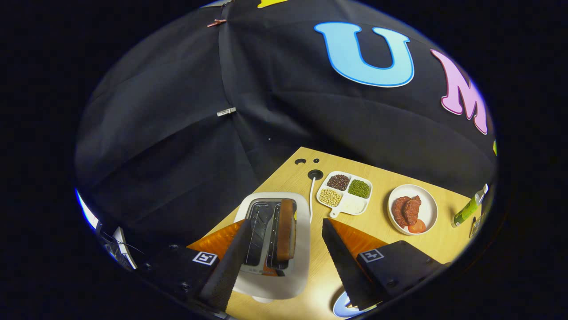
the wooden table seen at (381, 222) depth from viewpoint = 30.7 cm
the white toaster seen at (300, 249) to the white divided dish seen at (353, 206) straight line = 25.5 cm
the surface at (214, 239) camera depth = 9.4 cm
range the wooden table seen at (381, 222) to the surface at (295, 127) = 56.5 cm
distance from camera to the white divided dish seen at (353, 206) = 35.7 cm
more distant: the surface at (237, 72) or the white toaster seen at (300, 249) = The surface at (237, 72)
